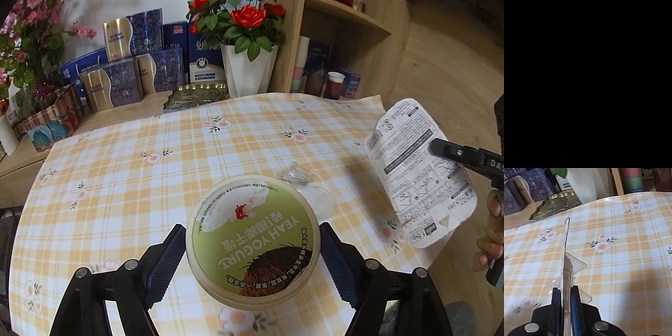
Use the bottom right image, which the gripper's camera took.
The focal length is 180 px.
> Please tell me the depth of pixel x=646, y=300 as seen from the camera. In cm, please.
The depth is 28.4 cm.
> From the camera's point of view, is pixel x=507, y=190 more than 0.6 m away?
yes
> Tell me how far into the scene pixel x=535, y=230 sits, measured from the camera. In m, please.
Roughly 0.558 m.
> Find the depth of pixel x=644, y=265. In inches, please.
13.4 in or so.
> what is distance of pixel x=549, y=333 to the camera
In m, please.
Looks like 0.074 m.
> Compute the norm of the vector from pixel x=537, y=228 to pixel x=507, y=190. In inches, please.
About 13.2 in apart.
